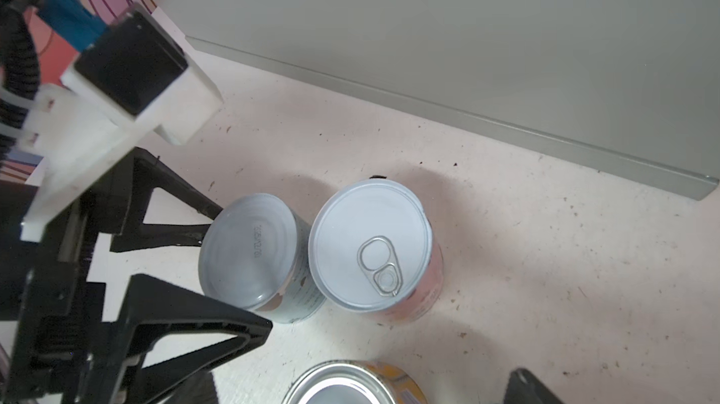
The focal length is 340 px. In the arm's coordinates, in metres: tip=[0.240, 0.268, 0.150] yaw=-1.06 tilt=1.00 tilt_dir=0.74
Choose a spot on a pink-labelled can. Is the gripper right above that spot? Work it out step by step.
Pink-labelled can: pixel (375, 250)
Spot straight below the gripper: (431, 387)
Error right in the picture ≈ -0.016 m
Error up in the picture ≈ 0.066 m
Picture right, in the arm's axes = (cos(yaw), sin(yaw)) = (cos(-1.06), sin(-1.06)) = (0.489, -0.872)
Picture up, in the arm's axes = (-sin(yaw), cos(yaw)) = (0.872, 0.489)
Move = error right × picture right + error up × picture up = -0.016 × (0.489, -0.872) + 0.066 × (0.872, 0.489) = (0.050, 0.046) m
Target = tip + move = (0.240, 0.268) + (0.050, 0.046) = (0.290, 0.314) m
Length of the move = √(0.050² + 0.046²) = 0.068 m
Lined up (within 0.02 m)? 0.068 ≥ 0.02, so no
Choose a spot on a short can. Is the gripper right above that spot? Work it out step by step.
Short can: pixel (254, 256)
Spot straight below the gripper: (431, 387)
Error right in the picture ≈ -0.097 m
Error up in the picture ≈ 0.072 m
Picture right, in the arm's axes = (cos(yaw), sin(yaw)) = (cos(-1.06), sin(-1.06)) = (0.489, -0.872)
Picture up, in the arm's axes = (-sin(yaw), cos(yaw)) = (0.872, 0.489)
Move = error right × picture right + error up × picture up = -0.097 × (0.489, -0.872) + 0.072 × (0.872, 0.489) = (0.015, 0.120) m
Target = tip + move = (0.240, 0.268) + (0.015, 0.120) = (0.255, 0.388) m
Length of the move = √(0.015² + 0.120²) = 0.121 m
Lined up (within 0.02 m)? 0.121 ≥ 0.02, so no
